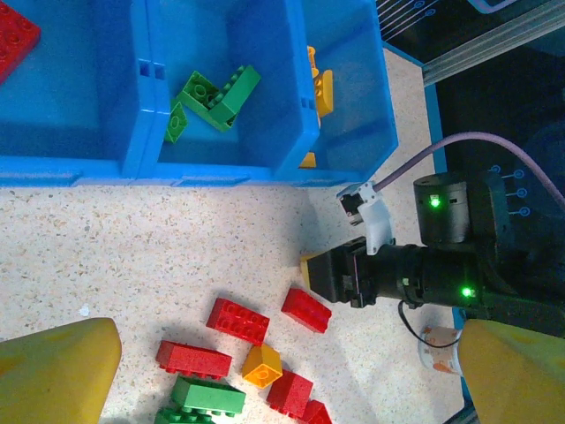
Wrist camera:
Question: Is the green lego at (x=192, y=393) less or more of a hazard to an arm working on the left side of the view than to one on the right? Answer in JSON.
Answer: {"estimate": "more"}

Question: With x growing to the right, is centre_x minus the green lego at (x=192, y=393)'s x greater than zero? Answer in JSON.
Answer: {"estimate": "yes"}

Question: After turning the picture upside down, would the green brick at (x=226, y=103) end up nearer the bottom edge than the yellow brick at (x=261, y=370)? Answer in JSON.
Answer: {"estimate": "yes"}

